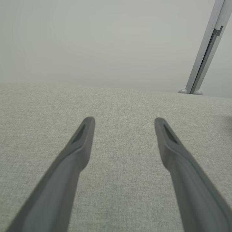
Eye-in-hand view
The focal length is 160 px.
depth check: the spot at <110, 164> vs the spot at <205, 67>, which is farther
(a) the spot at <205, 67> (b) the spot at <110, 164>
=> a
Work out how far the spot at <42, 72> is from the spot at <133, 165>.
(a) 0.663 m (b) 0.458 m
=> a
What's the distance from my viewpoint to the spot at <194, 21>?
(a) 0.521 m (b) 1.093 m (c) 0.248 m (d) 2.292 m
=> a
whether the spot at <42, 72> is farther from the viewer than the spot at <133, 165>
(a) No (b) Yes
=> b
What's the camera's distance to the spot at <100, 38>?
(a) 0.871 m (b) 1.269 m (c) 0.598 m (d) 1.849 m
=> c
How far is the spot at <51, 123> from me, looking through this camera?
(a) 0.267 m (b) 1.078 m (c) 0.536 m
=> a
